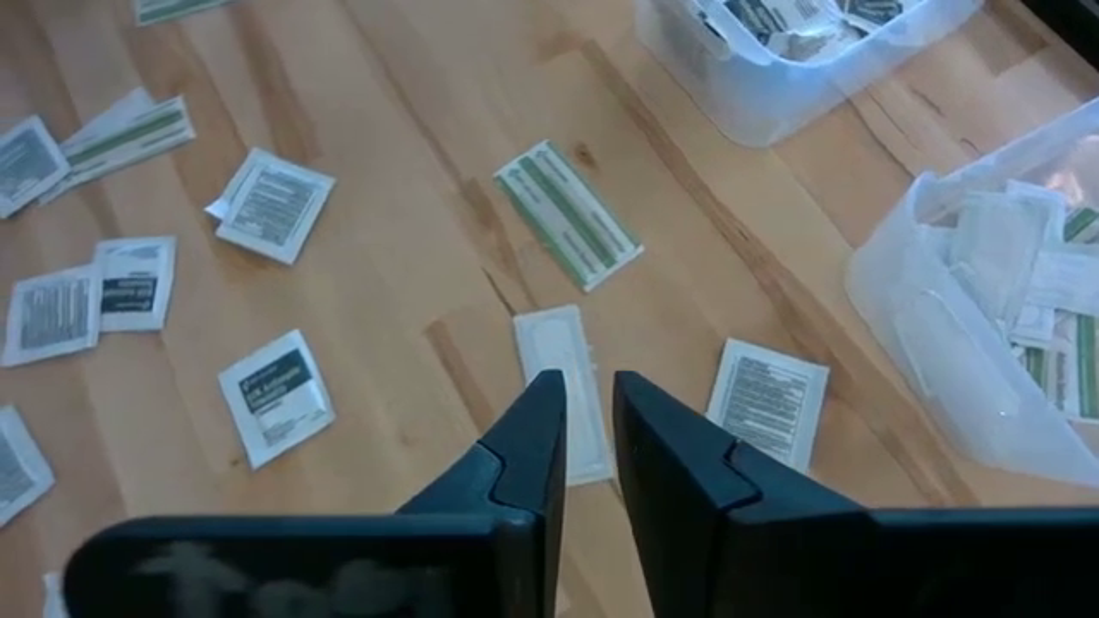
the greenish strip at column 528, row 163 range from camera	32.2 cm
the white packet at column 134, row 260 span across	4.1 cm
